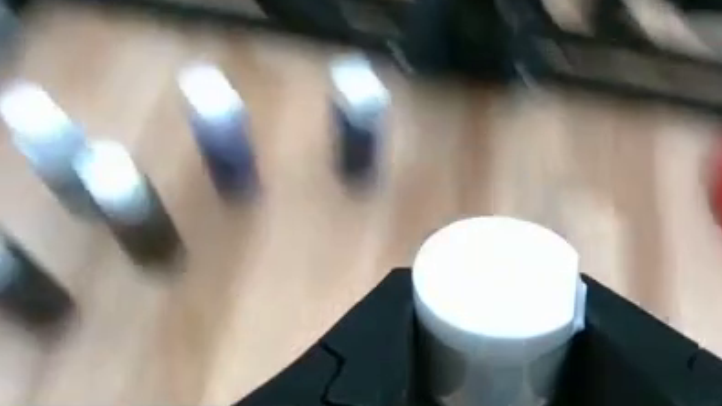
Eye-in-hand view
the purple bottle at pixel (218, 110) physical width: 3.3 cm
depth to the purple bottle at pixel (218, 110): 35.1 cm
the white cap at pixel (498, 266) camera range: 9.3 cm
